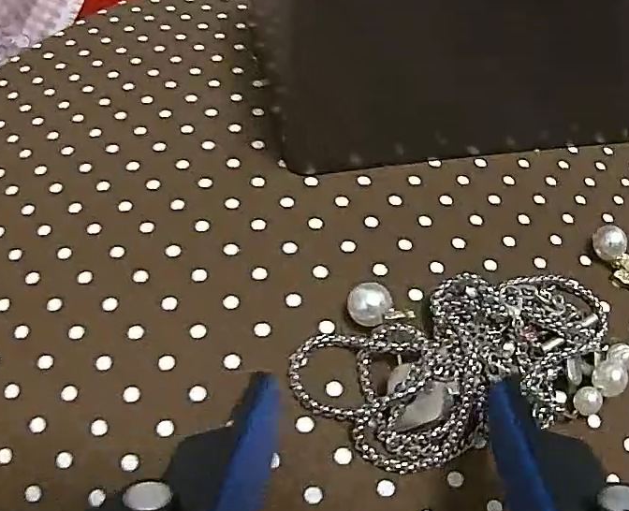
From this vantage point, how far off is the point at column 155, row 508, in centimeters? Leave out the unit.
7.4
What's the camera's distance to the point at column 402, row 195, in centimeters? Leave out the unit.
17.6
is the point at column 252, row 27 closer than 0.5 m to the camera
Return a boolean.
True
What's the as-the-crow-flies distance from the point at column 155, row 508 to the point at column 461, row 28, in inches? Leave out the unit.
5.4
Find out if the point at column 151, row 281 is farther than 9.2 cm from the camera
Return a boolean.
True
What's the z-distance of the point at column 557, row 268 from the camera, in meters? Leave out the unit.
0.162
